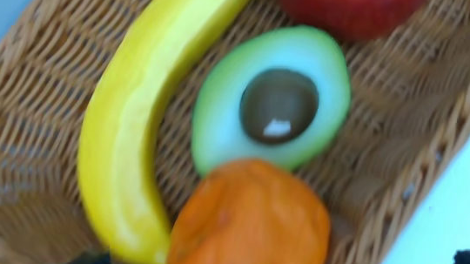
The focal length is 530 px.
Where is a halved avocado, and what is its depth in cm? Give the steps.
Pixel: (272, 102)
Edge pixels: (196, 104), (350, 94)
Apparent size = √((350 - 196)² + (104 - 94)²) = 154 px
Physical size ≈ 6.8 cm
Depth = focal length · physical size / apparent size = 530 · 6.8 / 154 = 23.4 cm
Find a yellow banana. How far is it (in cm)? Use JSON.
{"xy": [201, 1], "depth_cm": 23.6}
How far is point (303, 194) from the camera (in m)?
0.203
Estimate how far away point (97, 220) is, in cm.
23.2
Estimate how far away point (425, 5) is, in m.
0.267
